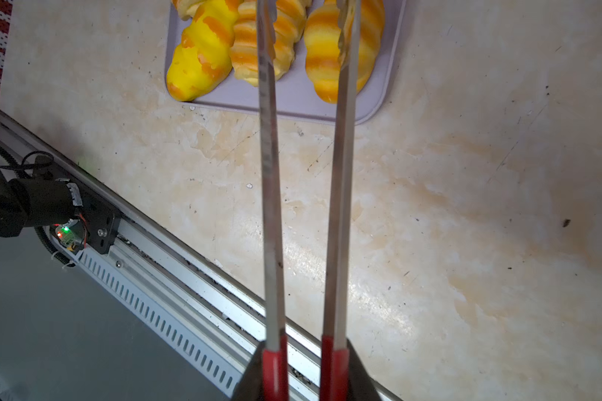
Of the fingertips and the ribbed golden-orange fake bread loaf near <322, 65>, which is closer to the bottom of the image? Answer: the fingertips
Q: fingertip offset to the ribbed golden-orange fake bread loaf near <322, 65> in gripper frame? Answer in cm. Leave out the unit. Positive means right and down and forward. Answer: 1.9, -10.0, 18.7
